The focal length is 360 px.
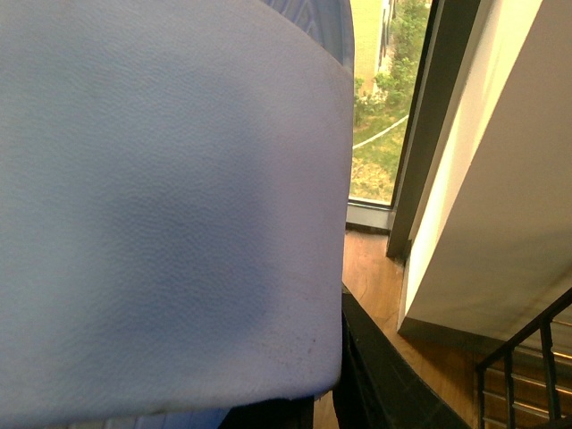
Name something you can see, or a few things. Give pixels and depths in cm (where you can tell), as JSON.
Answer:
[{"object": "rack", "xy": [527, 367]}, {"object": "pale blue slide", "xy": [171, 205], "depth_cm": 6.0}]

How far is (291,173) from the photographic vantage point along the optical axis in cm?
6.9

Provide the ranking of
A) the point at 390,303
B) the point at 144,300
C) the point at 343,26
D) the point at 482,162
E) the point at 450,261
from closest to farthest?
the point at 144,300 → the point at 343,26 → the point at 482,162 → the point at 450,261 → the point at 390,303

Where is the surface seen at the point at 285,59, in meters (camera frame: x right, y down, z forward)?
(0.000, -0.032, 0.070)

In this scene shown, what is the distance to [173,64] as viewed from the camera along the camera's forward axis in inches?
2.40

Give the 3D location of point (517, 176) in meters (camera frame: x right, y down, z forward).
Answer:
(0.288, -0.053, 0.439)

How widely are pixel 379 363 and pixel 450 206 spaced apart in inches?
20.15

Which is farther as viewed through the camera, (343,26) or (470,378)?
(470,378)

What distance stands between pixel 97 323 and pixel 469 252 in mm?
606

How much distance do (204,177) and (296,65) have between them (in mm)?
31

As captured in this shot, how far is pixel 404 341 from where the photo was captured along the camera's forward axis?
75.7cm

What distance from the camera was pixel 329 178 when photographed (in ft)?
0.251

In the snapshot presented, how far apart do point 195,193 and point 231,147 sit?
0.011 m

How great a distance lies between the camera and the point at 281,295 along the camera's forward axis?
6.6cm

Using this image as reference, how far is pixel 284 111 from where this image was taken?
6.9 cm

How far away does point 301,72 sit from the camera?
72 mm

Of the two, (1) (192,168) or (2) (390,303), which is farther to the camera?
(2) (390,303)

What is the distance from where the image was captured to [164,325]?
58 mm
